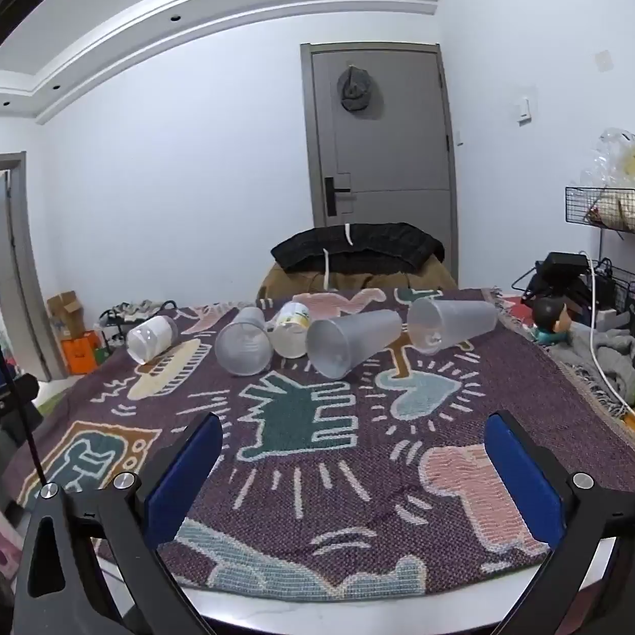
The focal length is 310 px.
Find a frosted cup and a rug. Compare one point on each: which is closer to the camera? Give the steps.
Frosted cup: pixel (337, 344), depth ≈ 40.6 cm
Rug: pixel (363, 486), depth ≈ 25.0 cm
Depths: 25.0 < 40.6
Closer: rug
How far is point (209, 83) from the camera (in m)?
1.389
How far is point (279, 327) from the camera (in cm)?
47.1
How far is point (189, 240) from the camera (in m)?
1.765
